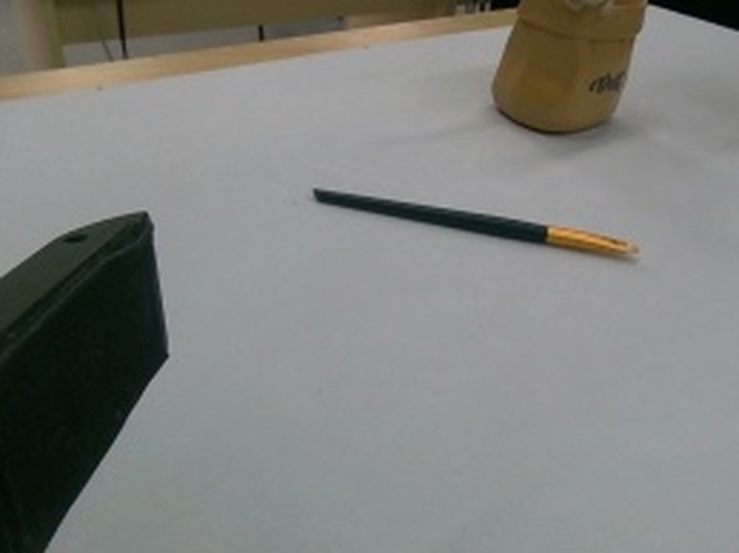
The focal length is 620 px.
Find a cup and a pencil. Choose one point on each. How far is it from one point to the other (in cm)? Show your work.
Cup: pixel (563, 64), depth: about 35.6 cm
Pencil: pixel (457, 220), depth: about 28.2 cm
Gap across the image: about 11.3 cm
Depth gap = 35.6 - 28.2 = 7.4 cm
Total distance = sqrt(gap across the image^2 + depth gap^2) = sqrt(11.3^2 + 7.4^2) = 13.5 cm
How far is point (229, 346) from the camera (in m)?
0.210
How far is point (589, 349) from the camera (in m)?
0.226
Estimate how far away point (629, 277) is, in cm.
26.4
